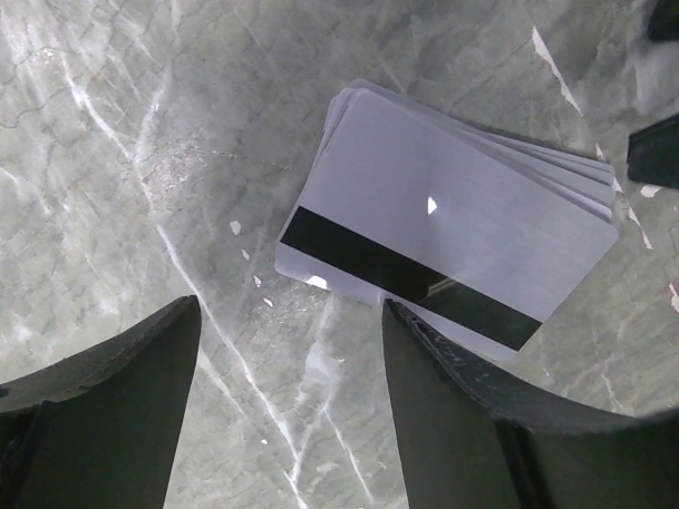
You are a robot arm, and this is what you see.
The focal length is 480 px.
please estimate depth for the point at (x=369, y=236)
Give it in cm. A rough figure will do. Answer in JSON.
Answer: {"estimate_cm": 14}
What's the distance to the point at (x=241, y=378) from the camera position in cm? A rough figure will do. Answer in JSON.
Answer: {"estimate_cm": 18}
Based on this photo, what's the distance between the point at (x=292, y=432) and the point at (x=369, y=236) in cm? A rough figure will do. Answer in JSON.
Answer: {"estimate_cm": 10}
